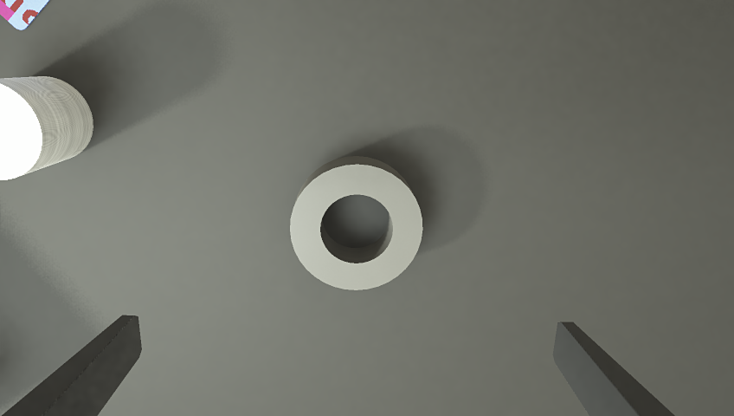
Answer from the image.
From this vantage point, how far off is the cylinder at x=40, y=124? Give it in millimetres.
Roughly 179 millimetres.
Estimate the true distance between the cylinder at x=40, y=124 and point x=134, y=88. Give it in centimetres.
Roughly 4.4 centimetres.
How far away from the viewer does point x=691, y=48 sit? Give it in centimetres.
Roughly 22.0 centimetres.
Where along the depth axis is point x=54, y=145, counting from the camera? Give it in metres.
Roughly 0.190 metres.
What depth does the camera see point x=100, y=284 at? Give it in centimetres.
Roughly 23.9 centimetres.
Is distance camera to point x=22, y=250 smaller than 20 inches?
Yes.
